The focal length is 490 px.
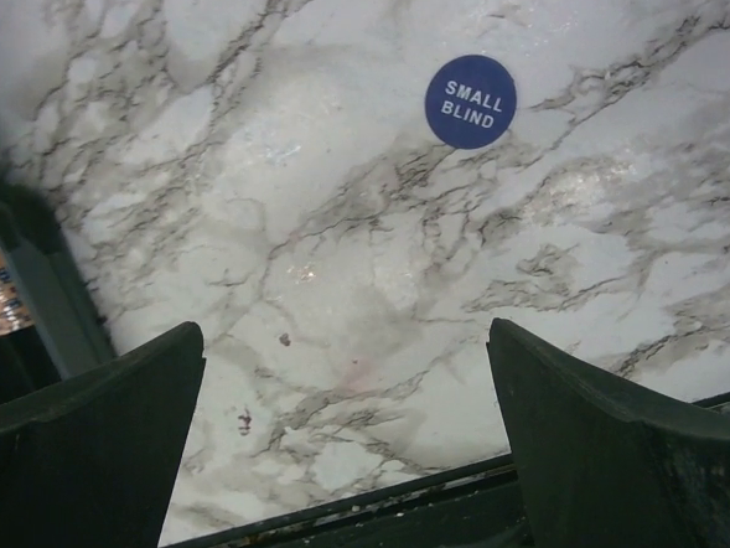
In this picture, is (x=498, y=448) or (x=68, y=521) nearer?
(x=68, y=521)

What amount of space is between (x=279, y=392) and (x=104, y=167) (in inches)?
7.47

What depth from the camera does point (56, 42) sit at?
282 mm

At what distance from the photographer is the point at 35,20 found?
27.9 cm

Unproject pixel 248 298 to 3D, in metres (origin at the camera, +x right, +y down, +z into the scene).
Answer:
(-0.078, 0.016, 0.325)

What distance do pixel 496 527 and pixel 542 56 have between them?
1.065ft

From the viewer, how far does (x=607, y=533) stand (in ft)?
0.255

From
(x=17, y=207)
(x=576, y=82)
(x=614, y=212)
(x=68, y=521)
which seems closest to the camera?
(x=68, y=521)

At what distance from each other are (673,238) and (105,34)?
34.2 centimetres

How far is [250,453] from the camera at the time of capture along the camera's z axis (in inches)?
14.79

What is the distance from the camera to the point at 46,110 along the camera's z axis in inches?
11.75

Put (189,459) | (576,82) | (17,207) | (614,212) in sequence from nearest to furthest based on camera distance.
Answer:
(576,82) < (614,212) < (17,207) < (189,459)

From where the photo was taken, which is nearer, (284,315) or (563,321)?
(563,321)

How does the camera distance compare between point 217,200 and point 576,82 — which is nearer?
point 576,82

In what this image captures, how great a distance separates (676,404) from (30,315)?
33.5cm

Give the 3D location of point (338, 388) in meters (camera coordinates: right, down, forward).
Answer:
(-0.018, 0.080, 0.340)

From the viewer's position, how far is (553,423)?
0.322ft

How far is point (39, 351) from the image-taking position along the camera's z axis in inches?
13.55

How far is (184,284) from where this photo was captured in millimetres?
329

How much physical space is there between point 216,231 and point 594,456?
272 millimetres

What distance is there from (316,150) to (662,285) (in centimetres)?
21.4

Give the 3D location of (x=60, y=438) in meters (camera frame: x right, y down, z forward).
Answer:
(-0.050, 0.027, 0.079)

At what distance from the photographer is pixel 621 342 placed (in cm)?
29.4
